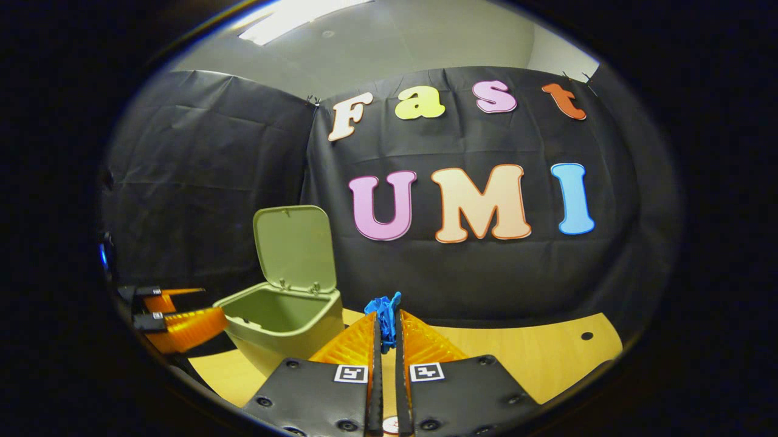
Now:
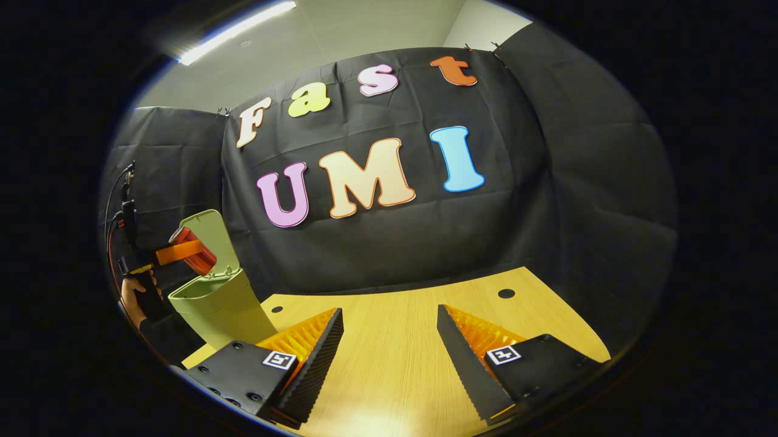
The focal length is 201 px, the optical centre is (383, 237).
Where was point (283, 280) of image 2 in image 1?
[355, 295]
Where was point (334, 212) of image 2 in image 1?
[441, 235]
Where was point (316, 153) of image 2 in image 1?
[428, 165]
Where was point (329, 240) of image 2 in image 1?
[424, 263]
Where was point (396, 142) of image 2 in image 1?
[518, 170]
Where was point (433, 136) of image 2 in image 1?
[554, 170]
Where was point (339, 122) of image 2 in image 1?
[455, 135]
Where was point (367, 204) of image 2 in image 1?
[480, 233]
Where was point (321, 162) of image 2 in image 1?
[434, 176]
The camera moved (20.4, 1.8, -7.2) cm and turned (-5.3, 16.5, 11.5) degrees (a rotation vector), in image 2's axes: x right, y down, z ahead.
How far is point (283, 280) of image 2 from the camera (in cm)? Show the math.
Match in image 1: (355, 295)
Lens distortion: too large to triangulate
Depth by eye ≈ 100.9 cm
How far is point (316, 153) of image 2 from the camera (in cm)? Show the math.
Match in image 1: (428, 165)
Lens distortion: too large to triangulate
Depth by eye ≈ 83.7 cm
